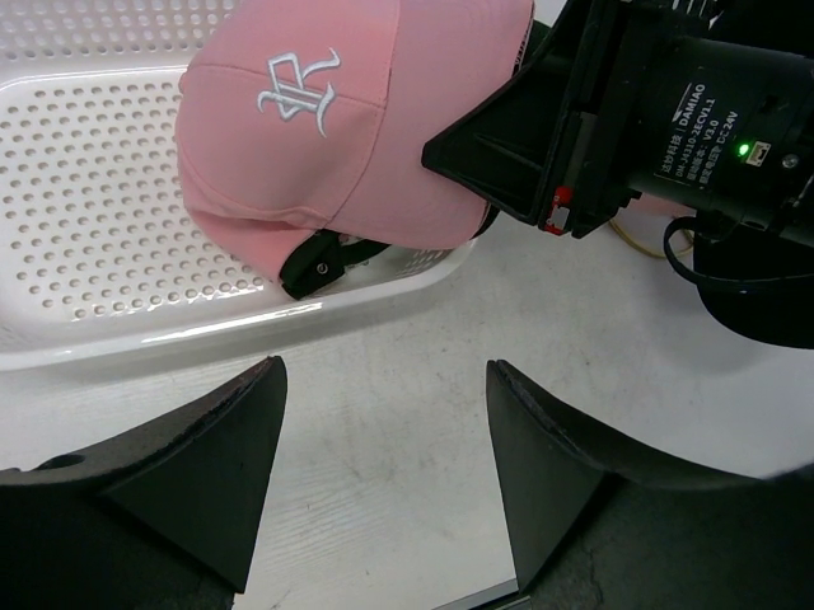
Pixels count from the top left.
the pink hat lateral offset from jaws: Left by 4.7 cm.
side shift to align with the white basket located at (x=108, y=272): Left by 20.3 cm.
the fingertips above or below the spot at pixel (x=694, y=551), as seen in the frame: Above.
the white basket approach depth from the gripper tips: 15.4 cm.
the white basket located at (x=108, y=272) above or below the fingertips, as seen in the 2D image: Above.
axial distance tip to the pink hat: 17.9 cm.
